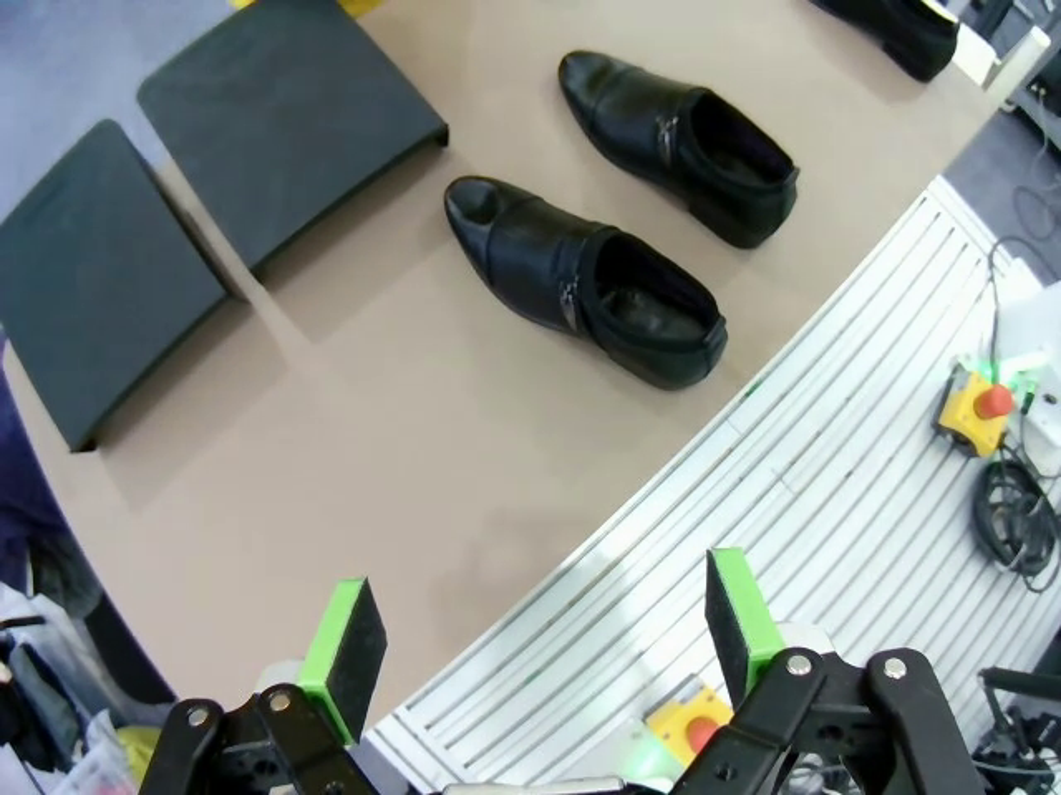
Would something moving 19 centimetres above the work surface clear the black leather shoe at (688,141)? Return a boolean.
true

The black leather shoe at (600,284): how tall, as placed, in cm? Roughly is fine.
9

